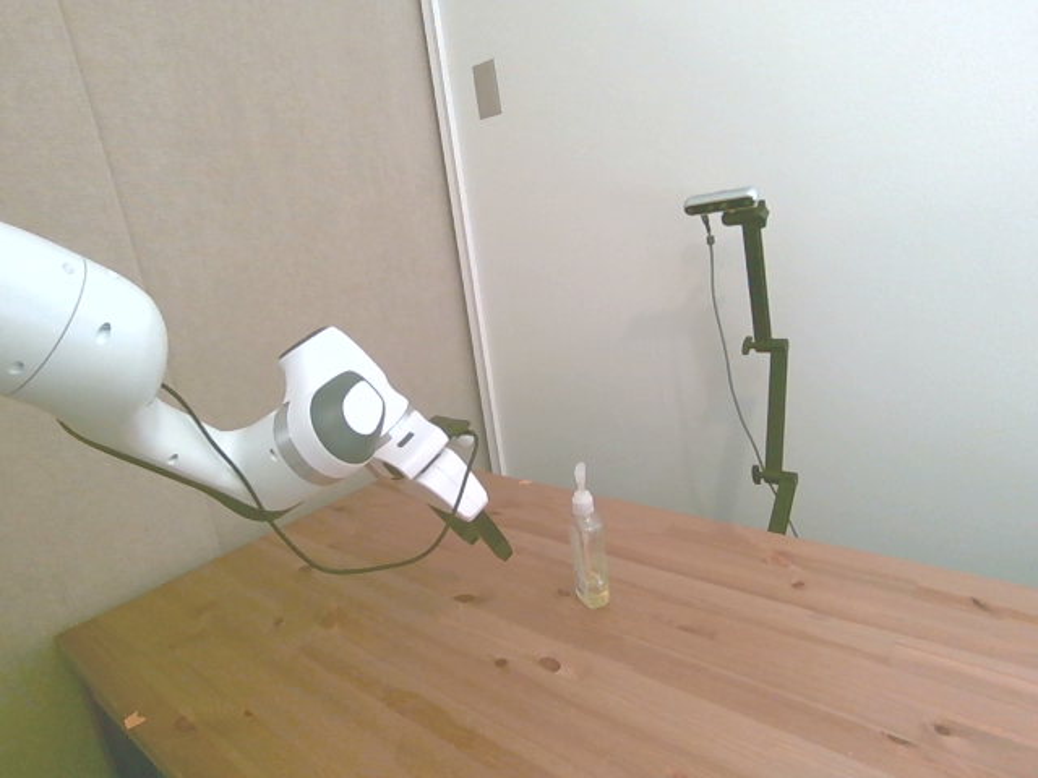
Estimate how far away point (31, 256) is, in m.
0.42
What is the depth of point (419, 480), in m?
0.69
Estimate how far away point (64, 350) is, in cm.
42.3
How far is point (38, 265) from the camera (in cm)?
41.6
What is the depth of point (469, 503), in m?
0.69
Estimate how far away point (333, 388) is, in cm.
62.8
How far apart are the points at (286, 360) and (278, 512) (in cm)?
16.0
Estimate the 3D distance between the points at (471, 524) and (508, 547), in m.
0.07
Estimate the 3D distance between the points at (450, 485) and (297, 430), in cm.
17.1
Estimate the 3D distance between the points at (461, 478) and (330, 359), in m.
0.19
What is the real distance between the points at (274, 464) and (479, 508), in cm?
21.7
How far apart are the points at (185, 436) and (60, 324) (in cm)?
18.8
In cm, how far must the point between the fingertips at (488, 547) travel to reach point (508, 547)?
4.9
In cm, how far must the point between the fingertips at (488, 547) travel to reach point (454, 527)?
5.4
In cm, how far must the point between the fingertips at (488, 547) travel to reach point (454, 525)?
5.4
